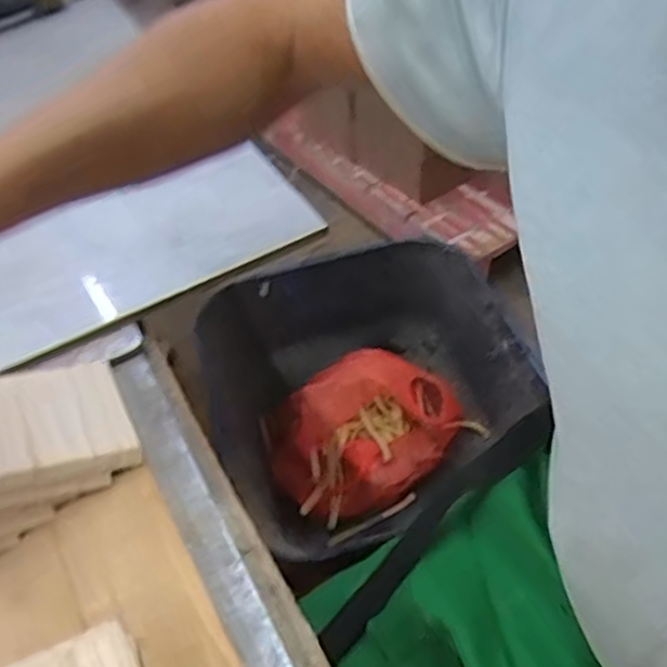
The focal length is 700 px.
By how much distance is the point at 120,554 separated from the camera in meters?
0.398

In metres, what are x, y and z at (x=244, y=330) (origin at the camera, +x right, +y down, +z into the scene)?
(-0.165, -0.005, 1.290)

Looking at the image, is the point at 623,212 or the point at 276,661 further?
the point at 276,661

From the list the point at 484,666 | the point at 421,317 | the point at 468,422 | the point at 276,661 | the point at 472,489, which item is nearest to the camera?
the point at 276,661

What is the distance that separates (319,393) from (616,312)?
1.005m

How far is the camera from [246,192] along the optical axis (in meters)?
0.598

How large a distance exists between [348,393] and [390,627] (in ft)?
2.513

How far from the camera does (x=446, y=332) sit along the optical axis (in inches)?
53.59

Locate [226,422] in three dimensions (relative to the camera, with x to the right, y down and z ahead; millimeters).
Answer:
(-204, 170, 1334)

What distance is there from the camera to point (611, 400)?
0.243 metres

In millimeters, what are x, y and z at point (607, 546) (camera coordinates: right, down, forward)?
(108, 84, 276)

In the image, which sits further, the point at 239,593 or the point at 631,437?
the point at 239,593

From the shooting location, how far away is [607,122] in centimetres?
22.9

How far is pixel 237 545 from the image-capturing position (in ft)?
1.345

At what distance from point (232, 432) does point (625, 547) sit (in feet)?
3.085

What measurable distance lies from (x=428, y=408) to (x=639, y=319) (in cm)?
101.2

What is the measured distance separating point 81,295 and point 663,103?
455 mm

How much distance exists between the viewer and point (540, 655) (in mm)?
395

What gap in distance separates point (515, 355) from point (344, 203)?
2.226ft

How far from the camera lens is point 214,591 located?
38.7cm

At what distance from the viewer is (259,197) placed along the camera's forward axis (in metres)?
0.609

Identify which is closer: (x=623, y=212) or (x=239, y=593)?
(x=623, y=212)

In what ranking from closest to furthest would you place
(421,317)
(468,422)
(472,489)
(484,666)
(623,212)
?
(623,212) < (484,666) < (472,489) < (468,422) < (421,317)
